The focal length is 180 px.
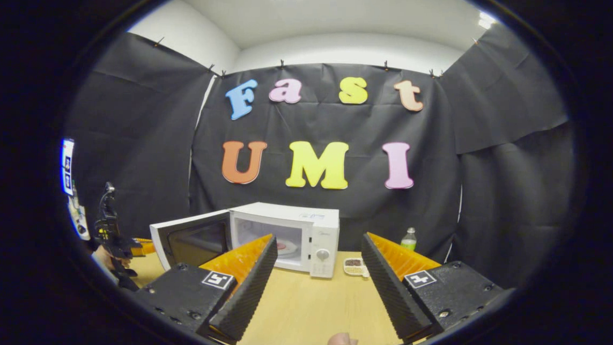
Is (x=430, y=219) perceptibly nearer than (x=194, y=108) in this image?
Yes

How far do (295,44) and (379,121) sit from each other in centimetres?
109.2

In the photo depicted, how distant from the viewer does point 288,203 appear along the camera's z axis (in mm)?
938

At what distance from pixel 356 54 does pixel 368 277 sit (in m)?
1.62

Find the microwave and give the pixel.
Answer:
(295,238)

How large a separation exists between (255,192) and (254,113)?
572 mm

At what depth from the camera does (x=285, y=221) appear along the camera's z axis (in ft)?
1.83

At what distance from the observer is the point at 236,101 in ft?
3.29

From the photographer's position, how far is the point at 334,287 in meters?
0.44

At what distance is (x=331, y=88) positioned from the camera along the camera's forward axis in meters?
0.97

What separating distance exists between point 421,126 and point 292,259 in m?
1.01

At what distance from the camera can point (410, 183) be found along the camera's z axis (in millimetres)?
785

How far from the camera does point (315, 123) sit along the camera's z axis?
0.96 metres

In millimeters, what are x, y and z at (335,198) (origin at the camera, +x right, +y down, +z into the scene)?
(154, 154, 878)

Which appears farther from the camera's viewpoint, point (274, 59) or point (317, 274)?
point (274, 59)

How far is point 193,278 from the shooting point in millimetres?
59

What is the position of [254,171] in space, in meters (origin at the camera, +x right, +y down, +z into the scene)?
(-0.311, -0.006, 0.990)
